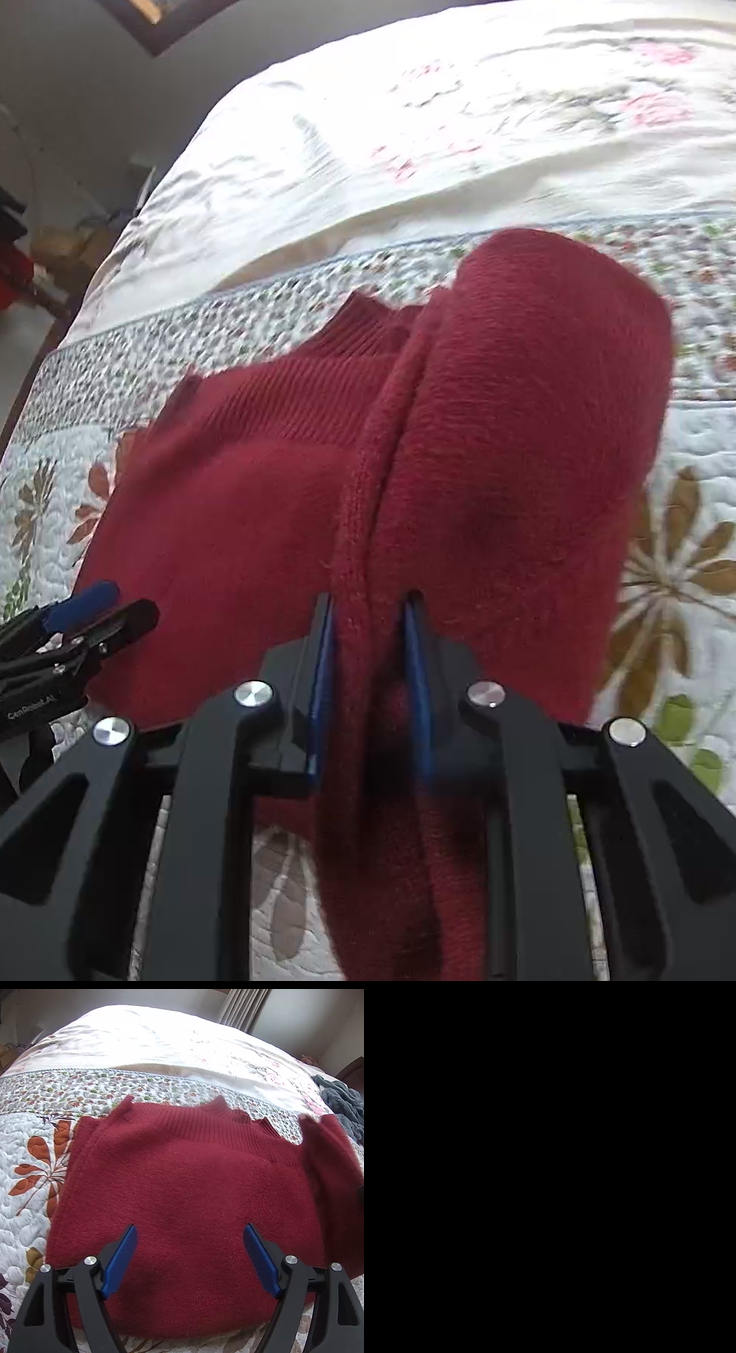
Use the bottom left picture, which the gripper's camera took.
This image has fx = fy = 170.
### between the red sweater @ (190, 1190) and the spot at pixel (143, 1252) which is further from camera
The red sweater @ (190, 1190) is further.

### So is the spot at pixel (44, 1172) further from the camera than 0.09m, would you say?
yes

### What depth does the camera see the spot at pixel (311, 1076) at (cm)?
Roughly 71.0cm.

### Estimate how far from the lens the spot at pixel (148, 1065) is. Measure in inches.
It's about 12.7in away.

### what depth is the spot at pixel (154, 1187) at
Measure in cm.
Estimated at 17.0cm.

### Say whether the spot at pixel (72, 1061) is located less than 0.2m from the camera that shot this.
no

